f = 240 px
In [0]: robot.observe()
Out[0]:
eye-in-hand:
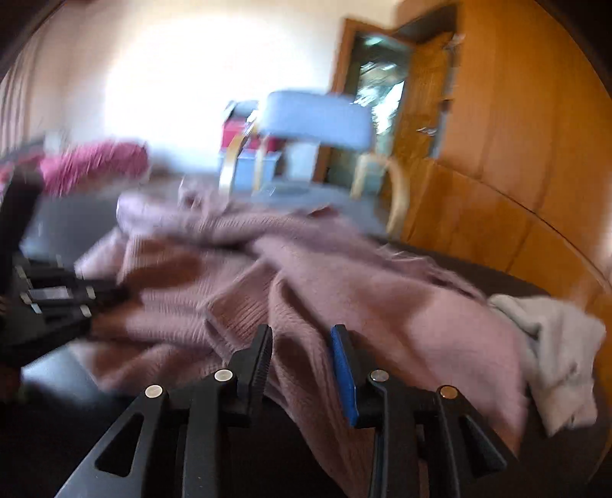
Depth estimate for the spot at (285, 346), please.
It's 11.5 cm away.

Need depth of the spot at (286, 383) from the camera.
Looks like 10.3 cm.

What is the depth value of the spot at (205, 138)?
About 206.1 cm.

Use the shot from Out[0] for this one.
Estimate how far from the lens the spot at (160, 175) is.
221.8 cm, roughly.

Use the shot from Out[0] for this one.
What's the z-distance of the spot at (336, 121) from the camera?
Around 77.9 cm.

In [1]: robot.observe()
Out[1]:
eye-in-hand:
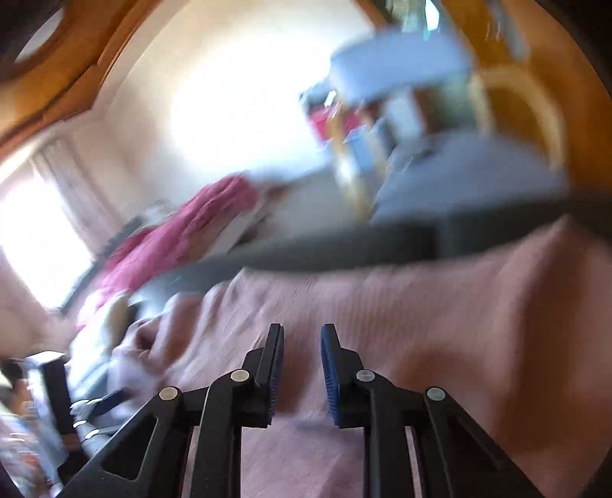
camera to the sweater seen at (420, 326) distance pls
Estimated at 12.9 cm.

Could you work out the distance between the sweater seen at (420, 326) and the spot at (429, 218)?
It comes to 15.7 cm.

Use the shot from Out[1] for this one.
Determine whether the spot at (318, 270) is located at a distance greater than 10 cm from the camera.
yes

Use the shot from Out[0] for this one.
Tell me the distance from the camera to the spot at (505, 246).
I'd estimate 66.4 cm.

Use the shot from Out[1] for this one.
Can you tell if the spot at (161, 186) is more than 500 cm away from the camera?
no

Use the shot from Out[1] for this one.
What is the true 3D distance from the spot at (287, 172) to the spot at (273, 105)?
Estimated: 78.7 cm.

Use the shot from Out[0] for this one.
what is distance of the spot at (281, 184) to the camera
I'd estimate 91.2 cm.

